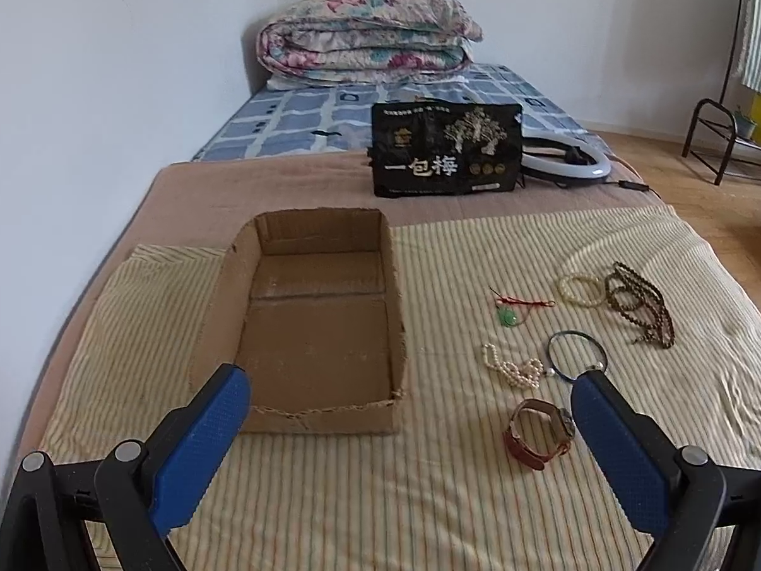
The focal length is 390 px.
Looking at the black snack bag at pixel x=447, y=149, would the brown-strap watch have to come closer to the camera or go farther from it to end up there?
farther
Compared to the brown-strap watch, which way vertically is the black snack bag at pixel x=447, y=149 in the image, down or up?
up
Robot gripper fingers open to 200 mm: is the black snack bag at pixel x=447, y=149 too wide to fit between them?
nope
